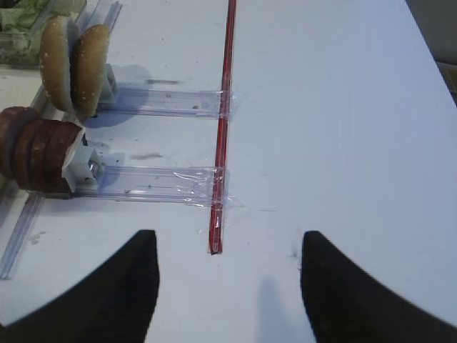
Which side of the fingers is the red strip at x=216, y=217 on, and how far over? Measure in cm.
Best guess: 1.1 cm to the left.
How far does the red strip at x=216, y=217 lie from the point of view of this shot? Measure in cm.
It's roughly 31.6 cm from the lens.
